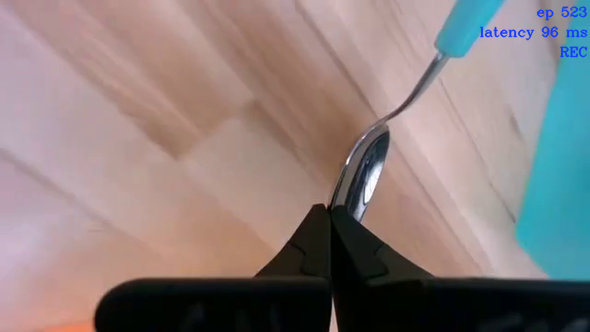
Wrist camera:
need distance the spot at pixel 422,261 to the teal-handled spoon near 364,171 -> Approximately 83 millimeters.
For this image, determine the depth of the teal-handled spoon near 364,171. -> 130 millimeters.
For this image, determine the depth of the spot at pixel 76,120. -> Roughly 114 millimeters from the viewpoint.
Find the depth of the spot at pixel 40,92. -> About 108 millimeters from the camera.
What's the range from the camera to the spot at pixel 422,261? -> About 175 millimeters from the camera.
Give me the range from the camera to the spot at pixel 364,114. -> Roughly 131 millimeters from the viewpoint.
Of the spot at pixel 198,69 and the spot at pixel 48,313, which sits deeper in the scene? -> The spot at pixel 48,313 is further.
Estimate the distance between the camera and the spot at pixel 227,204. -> The camera is 139 millimeters from the spot at pixel 227,204.
